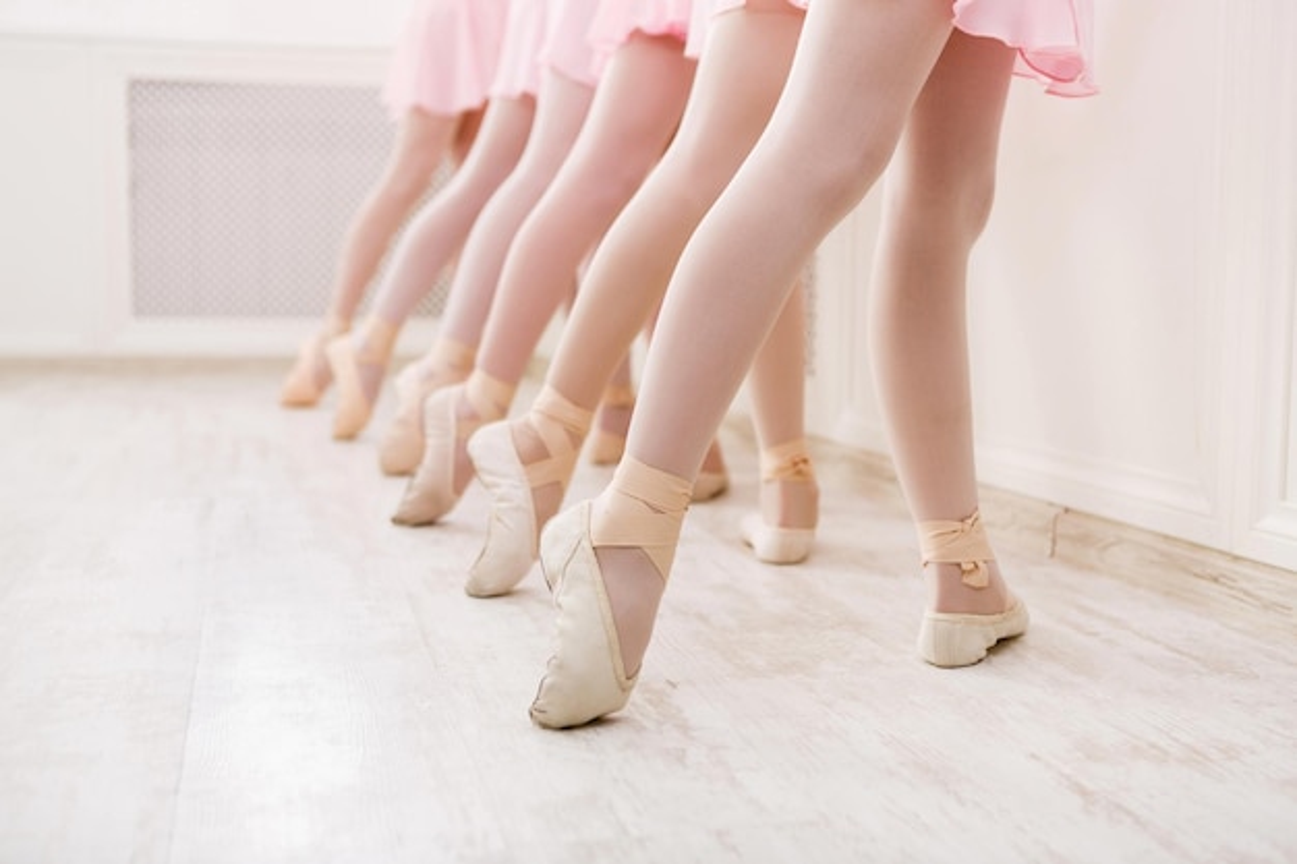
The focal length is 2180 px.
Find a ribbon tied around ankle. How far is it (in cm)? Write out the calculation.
Location: (958, 548)
Endpoints: (920, 523), (989, 570)
Apparent size = √((989 − 920)² + (570 − 523)²) = 83 px
True size ≈ 7.3 cm
Distance = focal length × true size / apparent size = 2180 × 7.3 / 83 = 191.7 cm
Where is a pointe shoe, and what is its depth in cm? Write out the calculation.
Location: (579, 630)
Endpoints: (572, 508), (583, 724)
Apparent size = √((583 − 572)² + (724 − 508)²) = 216 px
True size ≈ 16.6 cm
Distance = focal length × true size / apparent size = 2180 × 16.6 / 216 = 167.5 cm
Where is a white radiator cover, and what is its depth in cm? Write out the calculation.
Location: (247, 195)
Endpoints: (131, 262), (384, 117)
Apparent size = √((384 − 131)² + (262 − 117)²) = 292 px
True size ≈ 60.9 cm
Distance = focal length × true size / apparent size = 2180 × 60.9 / 292 = 454.7 cm
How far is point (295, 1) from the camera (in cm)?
465.7
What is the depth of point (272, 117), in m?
4.532
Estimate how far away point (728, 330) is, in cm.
163.7
